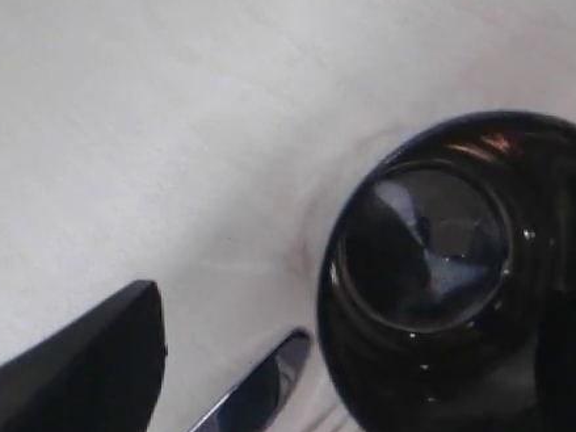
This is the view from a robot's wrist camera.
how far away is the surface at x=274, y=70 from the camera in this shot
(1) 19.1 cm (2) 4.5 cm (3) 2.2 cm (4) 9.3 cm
(1) 19.1 cm
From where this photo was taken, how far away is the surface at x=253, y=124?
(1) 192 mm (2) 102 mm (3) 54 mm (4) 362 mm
(1) 192 mm
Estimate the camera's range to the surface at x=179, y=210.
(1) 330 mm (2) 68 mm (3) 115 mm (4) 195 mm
(4) 195 mm
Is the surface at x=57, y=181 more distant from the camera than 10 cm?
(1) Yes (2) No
(1) Yes
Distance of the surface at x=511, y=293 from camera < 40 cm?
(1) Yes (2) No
(1) Yes
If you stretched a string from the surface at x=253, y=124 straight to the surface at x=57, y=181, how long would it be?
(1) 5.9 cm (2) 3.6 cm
(1) 5.9 cm
